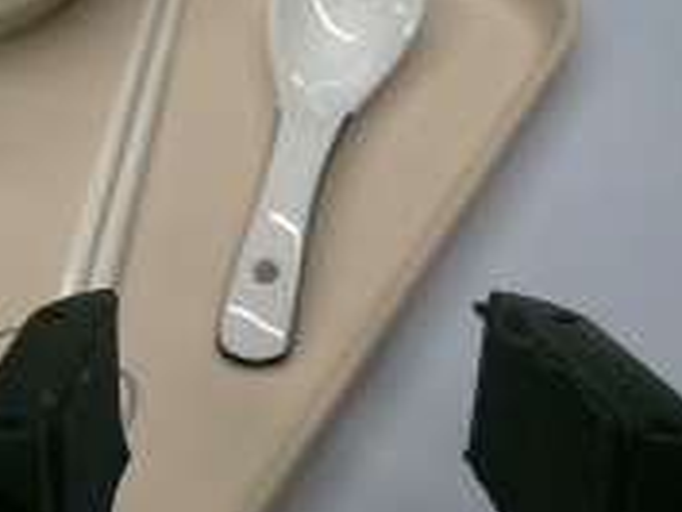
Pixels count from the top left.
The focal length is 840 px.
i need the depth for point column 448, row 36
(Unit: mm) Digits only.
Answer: 246
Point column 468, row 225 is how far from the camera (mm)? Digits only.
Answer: 208
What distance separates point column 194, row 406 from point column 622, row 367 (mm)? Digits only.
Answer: 115
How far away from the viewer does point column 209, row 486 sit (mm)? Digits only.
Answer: 168
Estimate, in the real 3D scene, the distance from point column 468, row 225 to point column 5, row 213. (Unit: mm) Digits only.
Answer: 122
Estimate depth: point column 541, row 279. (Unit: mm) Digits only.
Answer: 197
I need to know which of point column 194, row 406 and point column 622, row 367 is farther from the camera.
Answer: point column 194, row 406
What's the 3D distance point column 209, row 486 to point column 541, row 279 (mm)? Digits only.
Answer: 88
